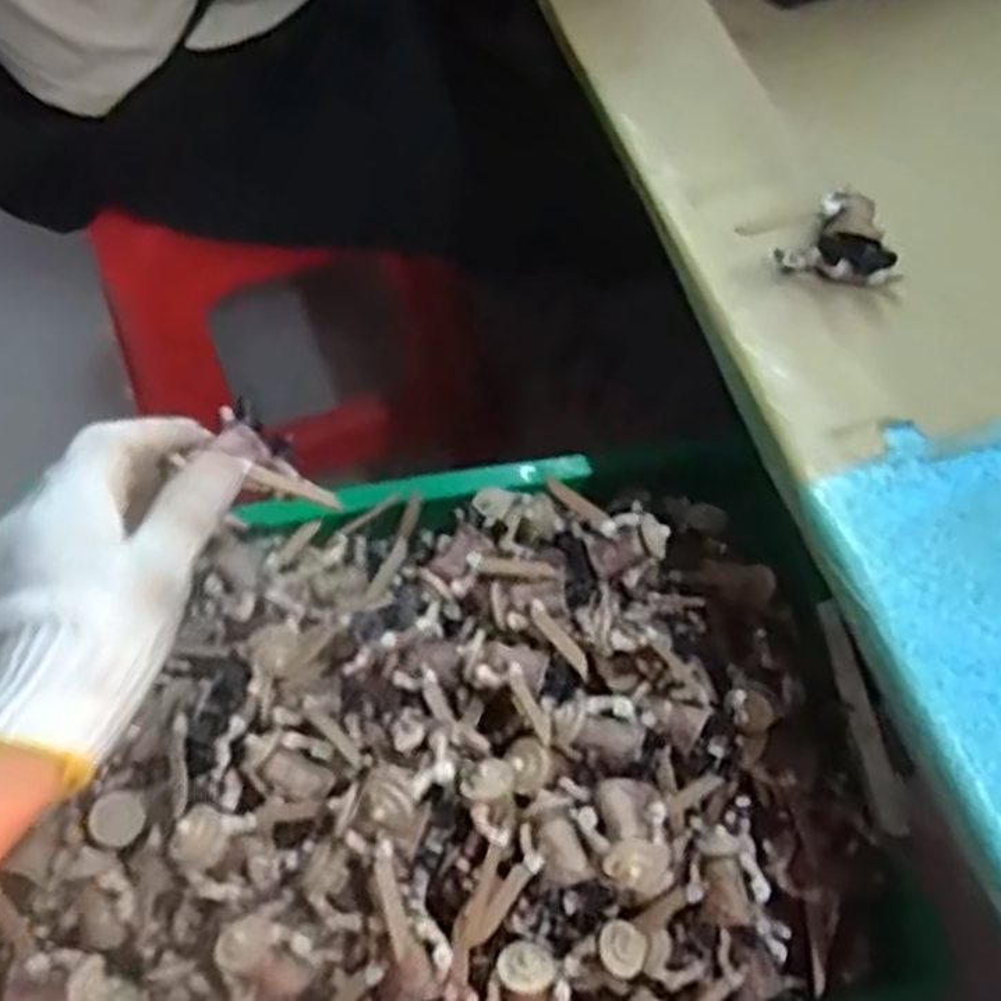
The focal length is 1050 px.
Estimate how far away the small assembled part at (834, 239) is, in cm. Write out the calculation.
Opposite edges: (772, 255), (898, 255)
Physical size: about 6.4 cm
Apparent size = 898 - 772 = 126 px
Distance = focal length * physical size / apparent size = 1050 * 6.4 / 126 = 53.3 cm
